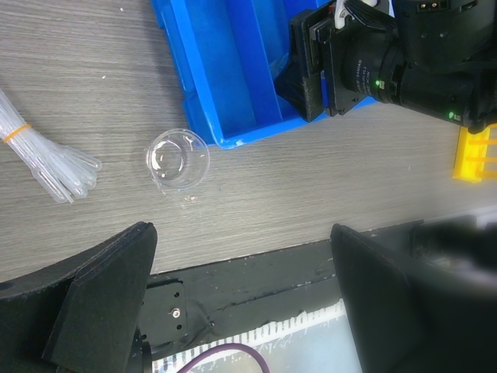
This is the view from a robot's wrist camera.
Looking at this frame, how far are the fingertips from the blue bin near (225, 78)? 0.262 metres
